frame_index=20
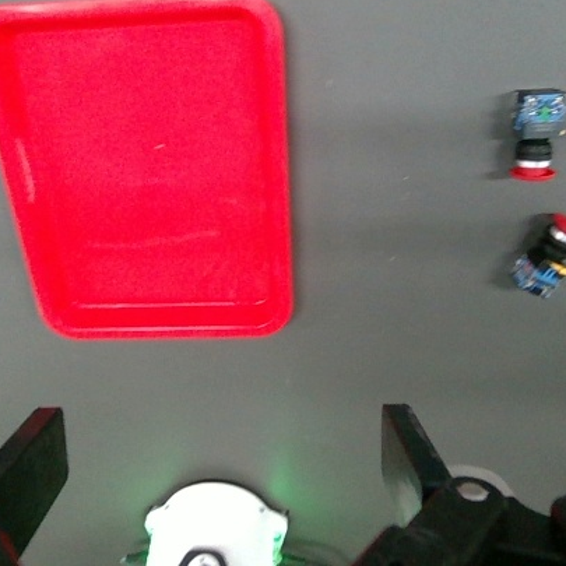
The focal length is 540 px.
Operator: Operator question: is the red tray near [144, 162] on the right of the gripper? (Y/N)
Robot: N.
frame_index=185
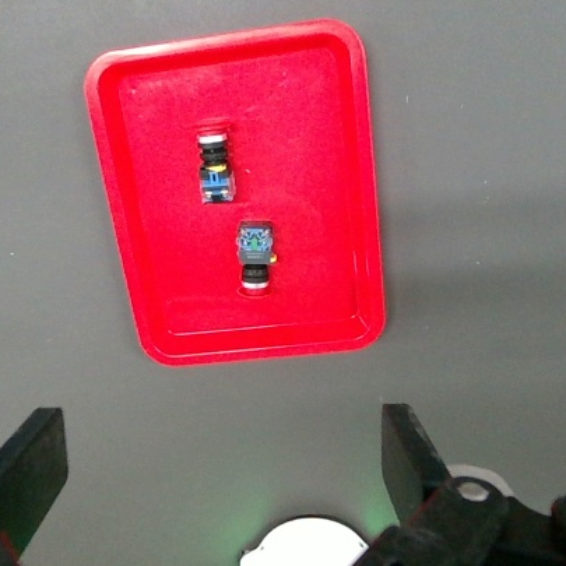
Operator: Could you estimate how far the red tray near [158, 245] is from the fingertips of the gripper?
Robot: Around 433 mm, I'd say.
